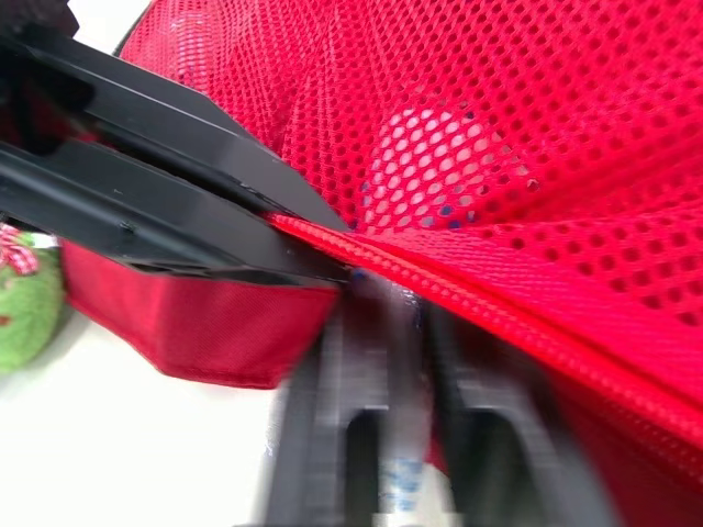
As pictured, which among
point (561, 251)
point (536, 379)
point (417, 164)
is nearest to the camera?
point (536, 379)

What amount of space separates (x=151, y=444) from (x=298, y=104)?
0.426 feet

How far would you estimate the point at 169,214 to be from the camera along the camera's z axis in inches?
2.44

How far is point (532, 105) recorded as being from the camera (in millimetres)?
106

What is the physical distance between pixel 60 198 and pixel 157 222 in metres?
0.02

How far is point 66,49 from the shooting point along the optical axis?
0.232 feet

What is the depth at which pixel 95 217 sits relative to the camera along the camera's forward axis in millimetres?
64

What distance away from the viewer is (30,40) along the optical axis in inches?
2.79

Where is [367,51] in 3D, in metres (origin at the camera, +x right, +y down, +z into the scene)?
(0.006, -0.075, 0.148)

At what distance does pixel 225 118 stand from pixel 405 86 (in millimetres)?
78

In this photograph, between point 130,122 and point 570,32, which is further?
point 570,32

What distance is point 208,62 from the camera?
0.605 ft

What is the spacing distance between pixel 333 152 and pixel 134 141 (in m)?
0.07

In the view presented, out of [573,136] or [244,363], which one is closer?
[573,136]

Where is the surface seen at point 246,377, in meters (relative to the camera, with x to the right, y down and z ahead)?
(-0.034, 0.037, 0.139)

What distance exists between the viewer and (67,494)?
153 mm

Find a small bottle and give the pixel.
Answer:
[391, 318]

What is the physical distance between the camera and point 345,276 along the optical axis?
7.7 cm
